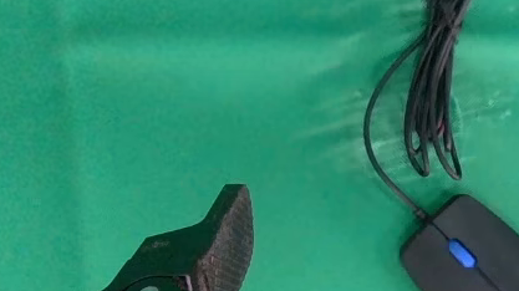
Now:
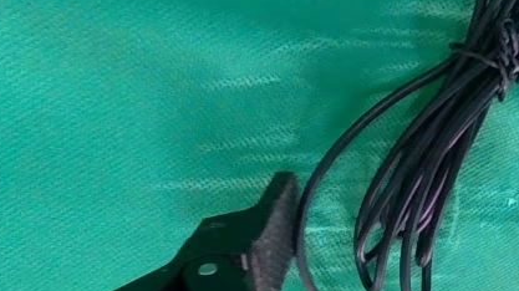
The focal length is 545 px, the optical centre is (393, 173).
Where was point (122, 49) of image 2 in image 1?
[262, 67]
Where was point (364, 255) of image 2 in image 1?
[414, 152]
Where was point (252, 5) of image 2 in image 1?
[318, 29]
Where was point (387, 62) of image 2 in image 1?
[393, 39]
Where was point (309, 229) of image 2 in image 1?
[375, 145]
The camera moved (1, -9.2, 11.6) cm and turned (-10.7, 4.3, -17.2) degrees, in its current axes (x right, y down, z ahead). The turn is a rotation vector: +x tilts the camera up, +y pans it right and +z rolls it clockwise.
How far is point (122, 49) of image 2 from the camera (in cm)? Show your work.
Same point in image 1: (262, 67)
Lens distortion: small
Corrected for the turn = (262, 67) rotated by (10.7, -4.3, 17.2) degrees = (265, -90)
Disparity in x = 265 − 122 = 143 px
Pixels from centre = 265 − 393 = -128 px
Depth = (focal length × move right − pixels from centre × move ahead) / disparity = (545 × 1 − (-128) × 11.6) / 143 = (545 − (-1484.8)) / 143 = 2029.8 / 143 = 14.2 cm
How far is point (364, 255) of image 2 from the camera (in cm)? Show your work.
Same point in image 1: (414, 152)
Lens distortion: small
Corrected for the turn = (414, 152) rotated by (10.7, -4.3, 17.2) degrees = (394, 51)
Disparity in y = 51 − 255 = -204 px
Pixels from centre = 51 − 173 = -122 px
Depth = (focal length × move down − pixels from centre × move ahead) / disparity = (545 × (-9.2) − (-122) × 11.6) / (-204) = (-5014 − (-1415.2)) / (-204) = -3598.8 / (-204) = 17.6 cm
